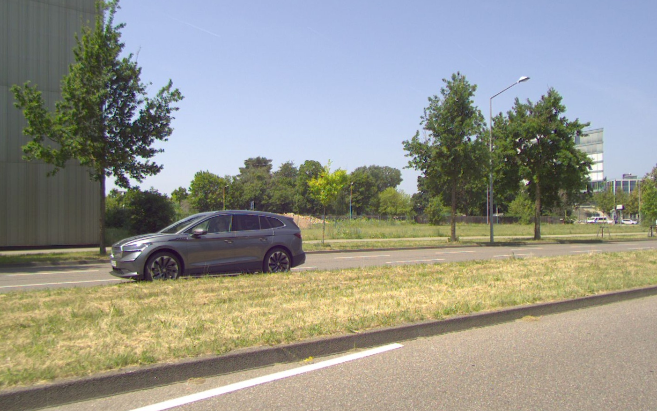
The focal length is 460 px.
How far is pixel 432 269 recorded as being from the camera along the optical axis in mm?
10366

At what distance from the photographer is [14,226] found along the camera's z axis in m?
21.2

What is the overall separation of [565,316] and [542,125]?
30.1 metres

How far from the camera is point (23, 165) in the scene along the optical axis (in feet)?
70.6

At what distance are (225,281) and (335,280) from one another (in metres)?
1.98

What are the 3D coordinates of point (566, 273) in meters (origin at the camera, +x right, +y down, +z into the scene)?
(4.95, 1.37, 10.14)

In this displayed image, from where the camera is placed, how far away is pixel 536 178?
117 feet

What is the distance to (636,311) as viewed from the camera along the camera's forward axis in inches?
293

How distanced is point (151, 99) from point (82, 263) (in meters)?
6.77

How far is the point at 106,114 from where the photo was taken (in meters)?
18.1

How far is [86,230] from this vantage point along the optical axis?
23195 millimetres

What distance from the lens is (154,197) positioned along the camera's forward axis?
3008 cm

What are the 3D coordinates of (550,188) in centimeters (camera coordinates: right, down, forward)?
(1705, -124, 3738)

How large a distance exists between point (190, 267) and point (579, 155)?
32408mm

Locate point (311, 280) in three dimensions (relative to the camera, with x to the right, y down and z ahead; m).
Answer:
(-0.33, 1.31, 8.43)

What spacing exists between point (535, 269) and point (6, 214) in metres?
22.7

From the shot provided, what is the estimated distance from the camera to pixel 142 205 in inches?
1179

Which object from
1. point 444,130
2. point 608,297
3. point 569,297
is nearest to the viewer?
point 569,297

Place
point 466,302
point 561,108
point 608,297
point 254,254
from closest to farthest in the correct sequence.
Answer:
point 466,302, point 608,297, point 254,254, point 561,108

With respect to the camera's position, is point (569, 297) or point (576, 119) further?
point (576, 119)

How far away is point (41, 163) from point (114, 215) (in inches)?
621

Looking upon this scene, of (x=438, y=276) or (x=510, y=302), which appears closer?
(x=510, y=302)

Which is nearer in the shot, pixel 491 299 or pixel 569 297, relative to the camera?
pixel 491 299
